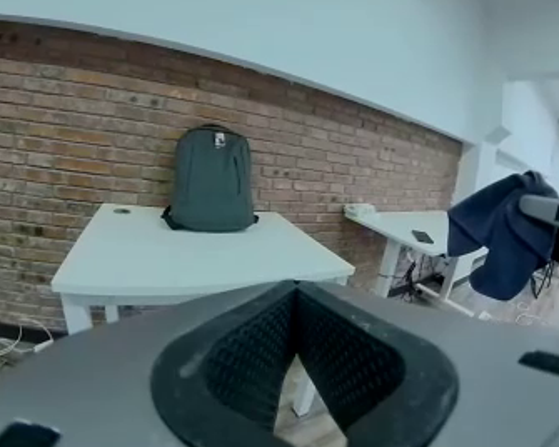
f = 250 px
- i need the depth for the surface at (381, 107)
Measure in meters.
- 1.241 m
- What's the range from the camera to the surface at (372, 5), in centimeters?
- 94.0 cm
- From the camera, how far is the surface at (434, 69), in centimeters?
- 128.4 cm
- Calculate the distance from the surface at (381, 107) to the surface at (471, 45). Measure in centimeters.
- 128.4 cm
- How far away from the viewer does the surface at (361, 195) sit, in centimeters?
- 151.2 cm
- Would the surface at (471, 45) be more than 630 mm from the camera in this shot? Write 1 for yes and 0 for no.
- 1
